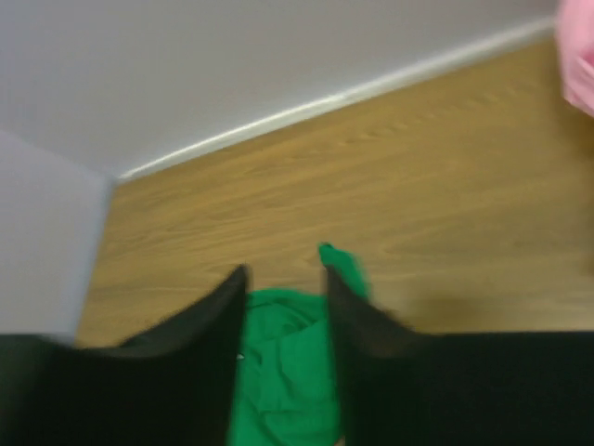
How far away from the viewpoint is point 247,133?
657 millimetres

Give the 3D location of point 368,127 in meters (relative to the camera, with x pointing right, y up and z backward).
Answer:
(0.097, 0.138, -0.516)

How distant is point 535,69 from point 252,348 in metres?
0.478

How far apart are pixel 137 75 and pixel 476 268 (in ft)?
1.817

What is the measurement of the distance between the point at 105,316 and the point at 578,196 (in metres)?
0.765

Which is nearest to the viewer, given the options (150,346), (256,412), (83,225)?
(150,346)

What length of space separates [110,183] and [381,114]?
70.1 centimetres

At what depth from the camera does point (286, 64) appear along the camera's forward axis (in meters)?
0.518

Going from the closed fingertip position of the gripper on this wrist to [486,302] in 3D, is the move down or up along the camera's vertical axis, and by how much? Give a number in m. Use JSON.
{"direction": "down", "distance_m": 0.057}

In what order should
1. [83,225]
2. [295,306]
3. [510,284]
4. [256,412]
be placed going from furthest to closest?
[83,225]
[295,306]
[256,412]
[510,284]

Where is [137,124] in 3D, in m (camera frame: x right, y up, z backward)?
(-0.310, 0.191, -0.693)

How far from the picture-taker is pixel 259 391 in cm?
43.7

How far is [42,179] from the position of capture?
0.769 metres

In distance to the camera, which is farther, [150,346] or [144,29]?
[144,29]

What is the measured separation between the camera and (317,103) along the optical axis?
581 millimetres

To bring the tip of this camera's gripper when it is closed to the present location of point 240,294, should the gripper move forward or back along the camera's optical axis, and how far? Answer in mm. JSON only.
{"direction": "back", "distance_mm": 34}

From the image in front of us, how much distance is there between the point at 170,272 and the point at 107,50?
0.361 m

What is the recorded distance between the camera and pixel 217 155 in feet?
2.245

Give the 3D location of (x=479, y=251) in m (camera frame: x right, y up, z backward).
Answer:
(0.189, -0.028, -0.381)

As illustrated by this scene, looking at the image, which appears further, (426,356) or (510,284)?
(510,284)

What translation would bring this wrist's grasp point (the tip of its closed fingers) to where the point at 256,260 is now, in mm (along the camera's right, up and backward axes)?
(-58, -33, -393)

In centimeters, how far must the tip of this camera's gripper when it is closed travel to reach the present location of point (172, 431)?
9.0

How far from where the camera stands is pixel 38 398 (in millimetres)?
33

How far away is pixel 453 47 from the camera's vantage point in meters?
0.462

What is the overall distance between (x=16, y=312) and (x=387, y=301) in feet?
2.346

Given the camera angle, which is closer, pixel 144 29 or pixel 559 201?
pixel 559 201

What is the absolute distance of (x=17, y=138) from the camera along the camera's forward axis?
0.740 meters
